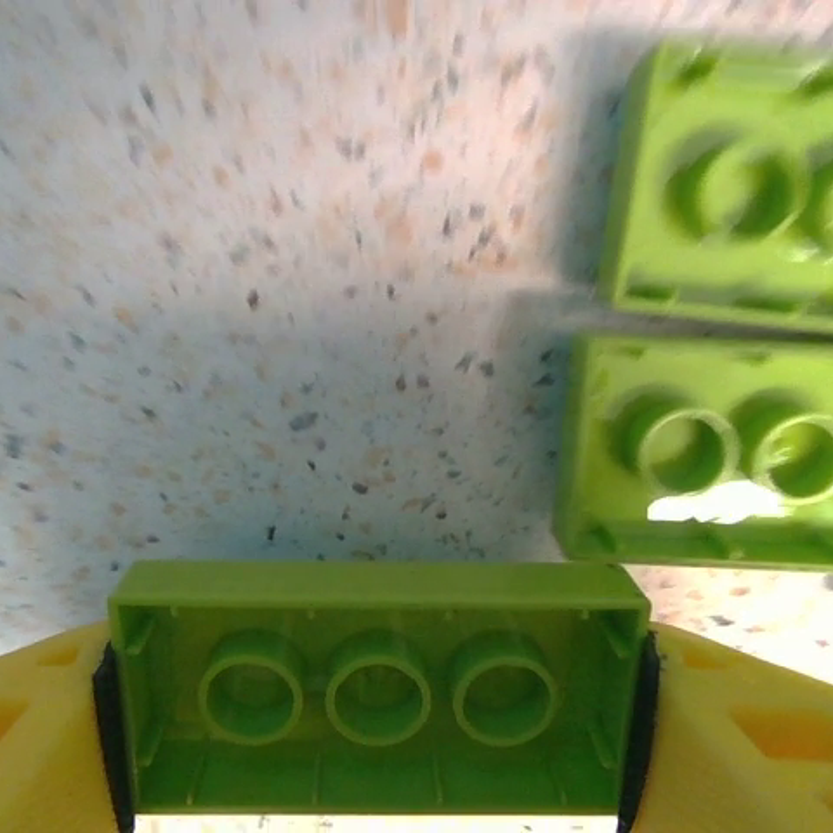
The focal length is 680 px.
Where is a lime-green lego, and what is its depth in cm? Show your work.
Position in the image: (767, 195)
Opposite edges: (759, 323), (790, 52)
Apparent size = sqrt((790 - 759)**2 + (323 - 52)**2) = 273 px
True size ~ 3.2 cm
Distance from the camera = focal length * true size / apparent size = 680 * 3.2 / 273 = 8.0 cm
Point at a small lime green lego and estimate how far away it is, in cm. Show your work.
Position in the image: (721, 452)
Opposite edges: (738, 564), (747, 342)
Apparent size = sqrt((747 - 738)**2 + (564 - 342)**2) = 222 px
True size ~ 3.1 cm
Distance from the camera = focal length * true size / apparent size = 680 * 3.1 / 222 = 9.5 cm
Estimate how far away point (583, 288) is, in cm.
10.0
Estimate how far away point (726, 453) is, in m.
0.091
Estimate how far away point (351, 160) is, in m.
0.097
